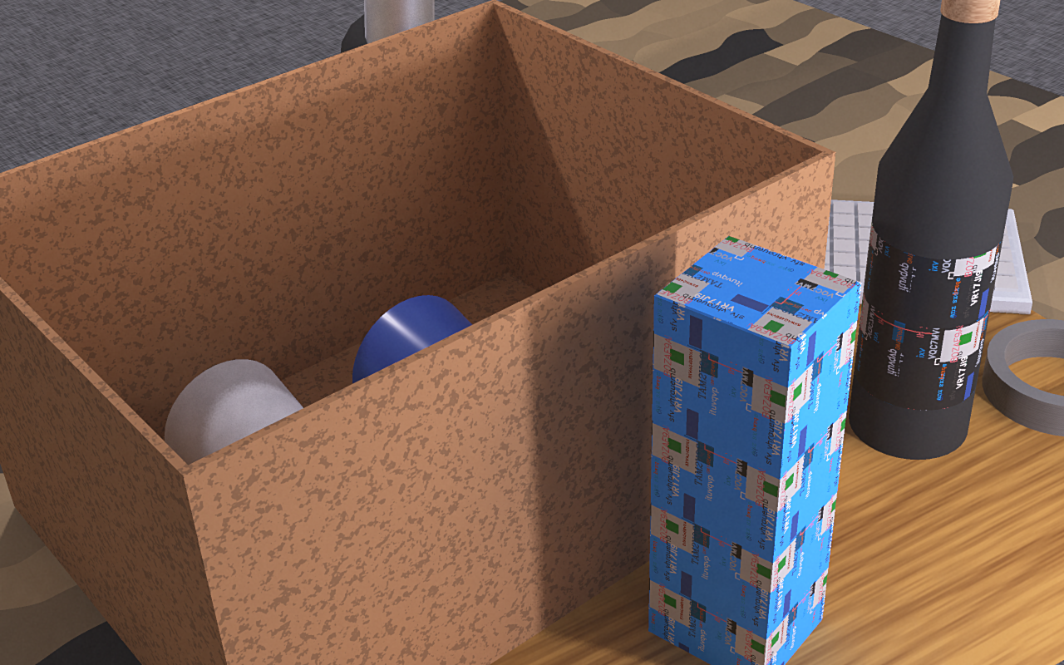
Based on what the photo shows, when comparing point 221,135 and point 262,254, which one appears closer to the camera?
point 221,135

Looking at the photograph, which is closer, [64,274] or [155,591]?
[155,591]

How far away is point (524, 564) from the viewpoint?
2.501 ft

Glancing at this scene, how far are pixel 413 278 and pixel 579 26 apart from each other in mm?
541

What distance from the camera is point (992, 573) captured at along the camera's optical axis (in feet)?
2.705

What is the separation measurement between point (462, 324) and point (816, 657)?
0.296 m

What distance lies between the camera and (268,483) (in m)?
0.614

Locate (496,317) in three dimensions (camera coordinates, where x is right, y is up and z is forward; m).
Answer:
(-0.016, 0.007, 0.666)

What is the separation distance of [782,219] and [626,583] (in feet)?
0.745

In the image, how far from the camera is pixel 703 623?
0.762 m

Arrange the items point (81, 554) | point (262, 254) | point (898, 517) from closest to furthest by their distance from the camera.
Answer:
point (81, 554)
point (898, 517)
point (262, 254)

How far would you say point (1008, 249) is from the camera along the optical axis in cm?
107.1

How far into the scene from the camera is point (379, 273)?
101.0 cm

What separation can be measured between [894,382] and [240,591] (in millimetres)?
437

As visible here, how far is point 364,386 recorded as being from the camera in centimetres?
62.7

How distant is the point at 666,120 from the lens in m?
0.878

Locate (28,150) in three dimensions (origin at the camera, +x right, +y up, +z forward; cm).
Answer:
(-103.6, 37.4, 295.3)

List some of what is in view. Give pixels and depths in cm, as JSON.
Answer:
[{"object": "bottle", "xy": [933, 252], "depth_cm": 81.9}]
